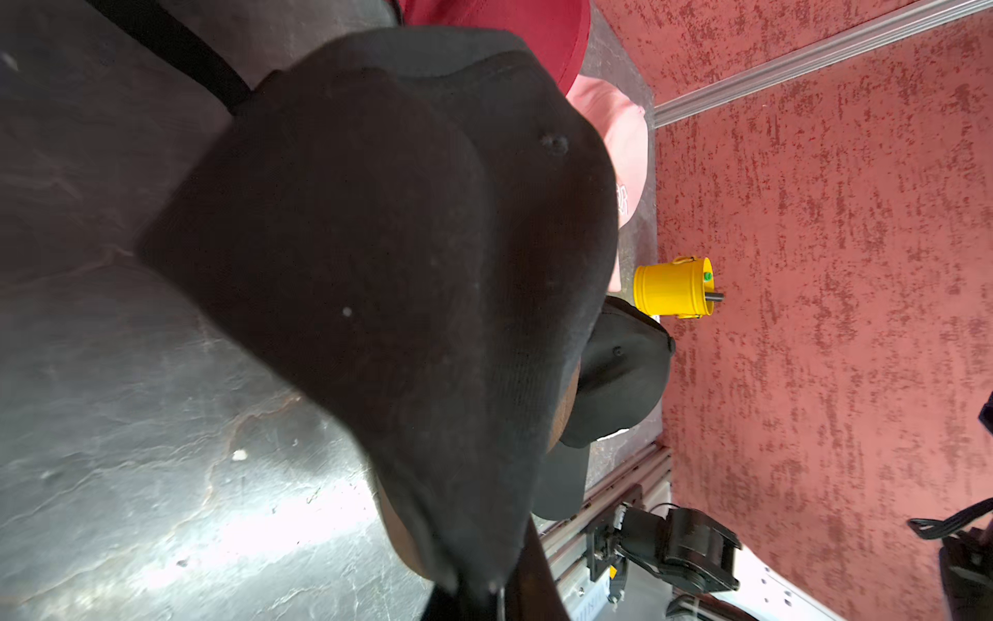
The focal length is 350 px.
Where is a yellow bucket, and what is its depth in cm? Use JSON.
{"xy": [674, 285], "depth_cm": 61.1}
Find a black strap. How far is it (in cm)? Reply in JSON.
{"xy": [146, 20], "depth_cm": 16.6}
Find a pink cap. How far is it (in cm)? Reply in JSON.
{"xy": [612, 113], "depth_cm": 41.6}
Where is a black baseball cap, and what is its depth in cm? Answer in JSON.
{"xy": [629, 350], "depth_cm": 34.6}
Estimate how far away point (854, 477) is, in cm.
60.1
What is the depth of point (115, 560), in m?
0.154
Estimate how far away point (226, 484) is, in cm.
18.4
